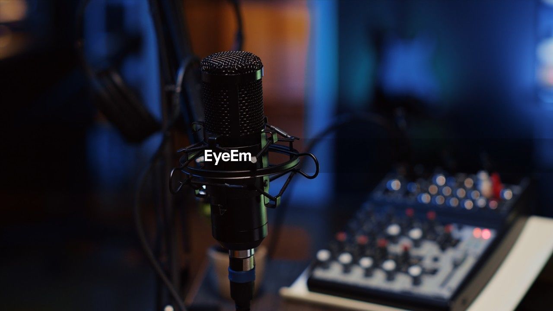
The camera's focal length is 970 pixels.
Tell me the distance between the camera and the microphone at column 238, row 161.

72.6 centimeters

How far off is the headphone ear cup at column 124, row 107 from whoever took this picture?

104.2 centimeters

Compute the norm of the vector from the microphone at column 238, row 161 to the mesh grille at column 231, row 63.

7.4 centimeters

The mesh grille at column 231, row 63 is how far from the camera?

71.9 centimeters

